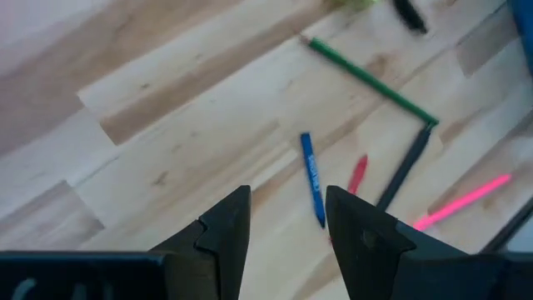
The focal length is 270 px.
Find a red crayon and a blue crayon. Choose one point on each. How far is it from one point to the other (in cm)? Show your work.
Red crayon: at (358, 173), depth ≈ 25.9 cm
Blue crayon: at (312, 177), depth ≈ 24.2 cm
Difference across the image ≈ 4.7 cm
Depth difference = 25.9 - 24.2 = 1.7 cm
Total distance = √(difference across the image² + depth difference²) = √(4.7² + 1.7²) = 5.0 cm
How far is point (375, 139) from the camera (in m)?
0.263
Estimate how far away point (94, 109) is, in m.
0.190
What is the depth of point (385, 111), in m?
0.265
